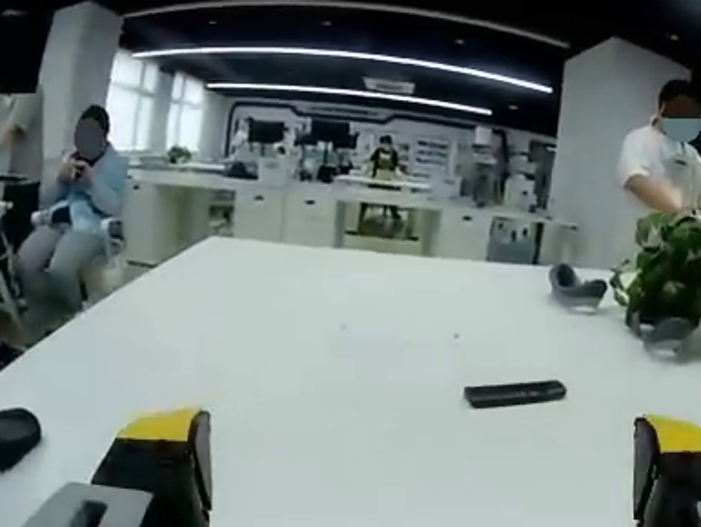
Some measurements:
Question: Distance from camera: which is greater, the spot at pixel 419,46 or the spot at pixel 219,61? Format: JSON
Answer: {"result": "spot at pixel 219,61"}

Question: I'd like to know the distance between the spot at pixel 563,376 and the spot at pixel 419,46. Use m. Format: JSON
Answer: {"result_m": 3.82}

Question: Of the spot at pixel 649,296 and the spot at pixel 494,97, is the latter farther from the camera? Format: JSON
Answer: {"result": true}

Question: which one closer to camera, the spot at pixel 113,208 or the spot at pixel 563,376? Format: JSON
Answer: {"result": "spot at pixel 563,376"}

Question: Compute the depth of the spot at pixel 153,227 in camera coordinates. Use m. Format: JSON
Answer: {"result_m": 2.75}

